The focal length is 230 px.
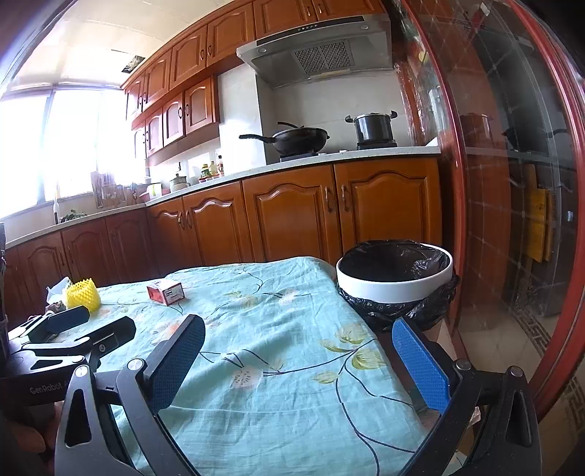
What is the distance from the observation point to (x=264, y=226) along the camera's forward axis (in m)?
1.081

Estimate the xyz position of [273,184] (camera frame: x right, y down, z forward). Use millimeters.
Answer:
(-108, -307, 1003)

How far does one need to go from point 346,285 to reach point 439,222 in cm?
73.0

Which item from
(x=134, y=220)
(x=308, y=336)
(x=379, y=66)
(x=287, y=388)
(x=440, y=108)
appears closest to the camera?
(x=287, y=388)

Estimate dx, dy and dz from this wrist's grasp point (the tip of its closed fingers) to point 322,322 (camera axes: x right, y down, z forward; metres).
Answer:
(0.030, 0.048, 0.133)

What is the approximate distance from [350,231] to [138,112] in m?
2.105

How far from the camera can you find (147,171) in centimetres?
196.4

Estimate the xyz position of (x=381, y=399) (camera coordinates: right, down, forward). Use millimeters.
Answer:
(64, 112, 135)

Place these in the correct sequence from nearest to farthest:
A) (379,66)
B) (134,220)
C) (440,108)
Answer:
(440,108), (379,66), (134,220)

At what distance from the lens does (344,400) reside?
145 millimetres

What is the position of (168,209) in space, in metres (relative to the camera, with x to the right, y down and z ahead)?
(-0.850, -0.276, 1.291)

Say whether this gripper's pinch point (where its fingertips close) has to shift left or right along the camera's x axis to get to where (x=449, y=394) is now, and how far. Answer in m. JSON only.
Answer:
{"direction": "right", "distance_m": 0.051}

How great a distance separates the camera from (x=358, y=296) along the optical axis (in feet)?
0.994

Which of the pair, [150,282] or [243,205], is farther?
[243,205]

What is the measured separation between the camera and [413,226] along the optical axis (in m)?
0.851

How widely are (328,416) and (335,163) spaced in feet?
2.973

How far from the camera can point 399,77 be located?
3.380ft

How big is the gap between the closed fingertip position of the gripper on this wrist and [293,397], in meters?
0.087

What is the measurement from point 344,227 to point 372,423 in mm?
879

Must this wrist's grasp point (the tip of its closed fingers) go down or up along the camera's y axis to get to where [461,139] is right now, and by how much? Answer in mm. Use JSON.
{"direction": "up", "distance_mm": 422}

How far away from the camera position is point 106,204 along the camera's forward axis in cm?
131.1

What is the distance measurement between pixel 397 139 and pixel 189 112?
1.515m

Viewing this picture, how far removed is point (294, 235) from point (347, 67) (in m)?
1.213

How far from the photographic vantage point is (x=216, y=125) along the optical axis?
1356 mm

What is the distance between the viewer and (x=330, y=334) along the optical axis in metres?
0.234

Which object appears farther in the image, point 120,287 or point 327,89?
point 327,89

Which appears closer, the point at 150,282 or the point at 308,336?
the point at 308,336
